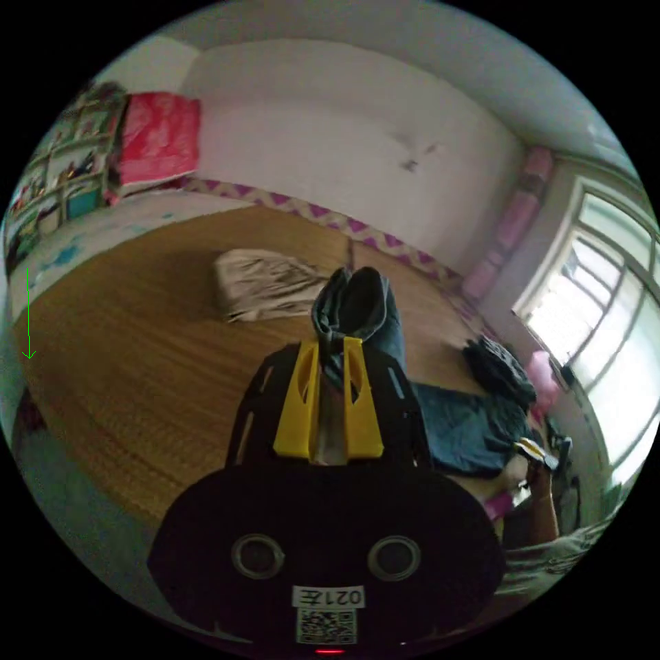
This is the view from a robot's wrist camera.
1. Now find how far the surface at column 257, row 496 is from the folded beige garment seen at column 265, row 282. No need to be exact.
About 0.59 meters.
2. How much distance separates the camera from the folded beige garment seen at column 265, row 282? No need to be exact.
About 0.56 meters.
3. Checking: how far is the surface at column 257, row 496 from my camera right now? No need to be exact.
About 0.04 meters.
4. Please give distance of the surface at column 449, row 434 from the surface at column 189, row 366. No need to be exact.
About 0.66 meters.
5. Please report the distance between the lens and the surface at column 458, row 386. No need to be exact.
About 0.64 meters.
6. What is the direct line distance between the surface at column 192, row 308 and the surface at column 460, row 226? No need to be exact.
About 2.41 meters.
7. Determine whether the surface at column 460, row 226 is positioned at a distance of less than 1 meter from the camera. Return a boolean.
False
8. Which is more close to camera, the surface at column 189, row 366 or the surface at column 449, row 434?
The surface at column 189, row 366.
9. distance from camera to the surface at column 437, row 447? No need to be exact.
About 0.40 meters.
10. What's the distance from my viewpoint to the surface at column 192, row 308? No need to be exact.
About 0.42 meters.
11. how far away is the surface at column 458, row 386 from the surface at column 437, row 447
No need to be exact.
About 0.34 meters.
